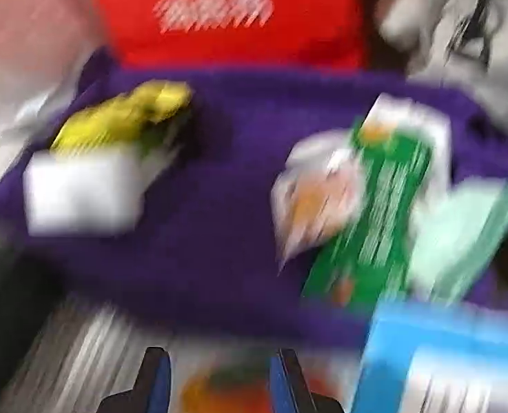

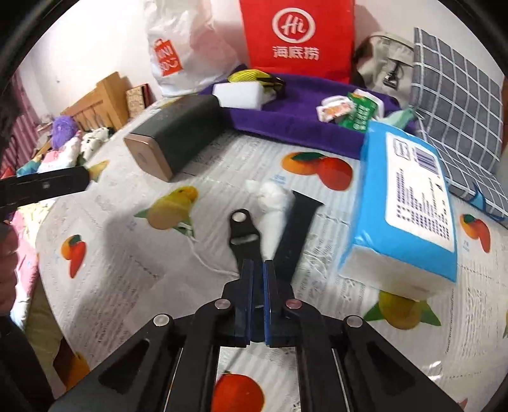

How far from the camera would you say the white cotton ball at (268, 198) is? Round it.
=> 17 cm.
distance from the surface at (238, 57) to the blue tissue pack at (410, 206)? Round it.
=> 48 cm.
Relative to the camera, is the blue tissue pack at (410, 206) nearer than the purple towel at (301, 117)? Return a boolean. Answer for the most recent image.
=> True
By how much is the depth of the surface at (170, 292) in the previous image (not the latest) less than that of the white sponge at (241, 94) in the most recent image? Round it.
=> 6 cm.
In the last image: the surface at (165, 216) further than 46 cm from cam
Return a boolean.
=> False
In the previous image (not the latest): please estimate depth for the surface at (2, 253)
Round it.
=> 21 cm.
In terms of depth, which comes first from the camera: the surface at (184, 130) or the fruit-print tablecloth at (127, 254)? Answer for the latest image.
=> The fruit-print tablecloth at (127, 254).
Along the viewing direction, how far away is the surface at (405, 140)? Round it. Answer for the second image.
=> 14 cm.
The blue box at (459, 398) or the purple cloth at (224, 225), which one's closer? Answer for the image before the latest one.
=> The blue box.
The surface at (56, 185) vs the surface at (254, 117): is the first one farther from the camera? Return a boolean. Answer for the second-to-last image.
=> False
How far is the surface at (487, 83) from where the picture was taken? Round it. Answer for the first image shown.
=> 27 cm.
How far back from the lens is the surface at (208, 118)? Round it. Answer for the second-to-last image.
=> 35 cm.
